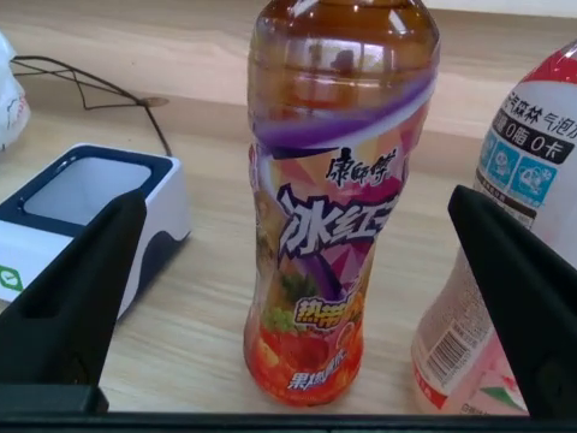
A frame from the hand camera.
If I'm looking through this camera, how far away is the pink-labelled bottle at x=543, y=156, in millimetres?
Looks like 122 millimetres.

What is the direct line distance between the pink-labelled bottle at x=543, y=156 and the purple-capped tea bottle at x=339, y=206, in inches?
Estimated: 2.5 inches.

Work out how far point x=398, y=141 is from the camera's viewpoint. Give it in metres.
Estimated at 0.120 metres.

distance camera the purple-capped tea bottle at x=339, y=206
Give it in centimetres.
That's 12.7 centimetres.

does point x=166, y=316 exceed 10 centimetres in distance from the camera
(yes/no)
Yes.

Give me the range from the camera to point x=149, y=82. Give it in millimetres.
I'd estimate 600 millimetres.

